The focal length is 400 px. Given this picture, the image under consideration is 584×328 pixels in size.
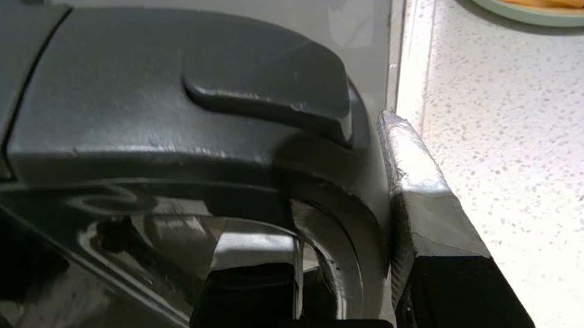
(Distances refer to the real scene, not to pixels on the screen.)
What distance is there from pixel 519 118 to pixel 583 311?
14.0cm

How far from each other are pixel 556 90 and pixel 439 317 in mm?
310

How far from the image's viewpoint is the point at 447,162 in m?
0.29

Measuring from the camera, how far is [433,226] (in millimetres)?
88

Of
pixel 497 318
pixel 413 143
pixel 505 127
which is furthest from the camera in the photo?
pixel 505 127

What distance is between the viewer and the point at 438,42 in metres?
0.35

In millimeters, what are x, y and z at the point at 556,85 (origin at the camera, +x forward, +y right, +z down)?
(308, 211, -63)

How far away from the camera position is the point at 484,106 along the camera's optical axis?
1.012 ft

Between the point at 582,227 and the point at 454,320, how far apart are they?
0.787 ft

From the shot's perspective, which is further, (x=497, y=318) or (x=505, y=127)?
(x=505, y=127)

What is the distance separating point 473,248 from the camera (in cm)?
8.4

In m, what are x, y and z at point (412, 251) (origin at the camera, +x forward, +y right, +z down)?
(0.084, 0.025, 0.018)

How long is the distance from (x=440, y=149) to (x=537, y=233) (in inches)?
3.33

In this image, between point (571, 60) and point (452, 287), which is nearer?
point (452, 287)

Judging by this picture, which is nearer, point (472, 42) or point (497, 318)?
point (497, 318)

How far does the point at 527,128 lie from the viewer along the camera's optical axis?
293 mm

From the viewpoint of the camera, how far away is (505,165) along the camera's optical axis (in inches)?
11.05

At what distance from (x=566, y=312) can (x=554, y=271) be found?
0.077 ft

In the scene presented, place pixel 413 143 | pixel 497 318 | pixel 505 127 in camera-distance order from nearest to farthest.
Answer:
pixel 497 318, pixel 413 143, pixel 505 127

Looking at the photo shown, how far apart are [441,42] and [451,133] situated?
10.0 cm

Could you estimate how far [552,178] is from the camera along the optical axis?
0.885 feet

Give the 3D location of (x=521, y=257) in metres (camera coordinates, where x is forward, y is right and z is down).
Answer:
(0.247, 0.144, 0.059)

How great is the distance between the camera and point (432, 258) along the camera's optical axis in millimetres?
81
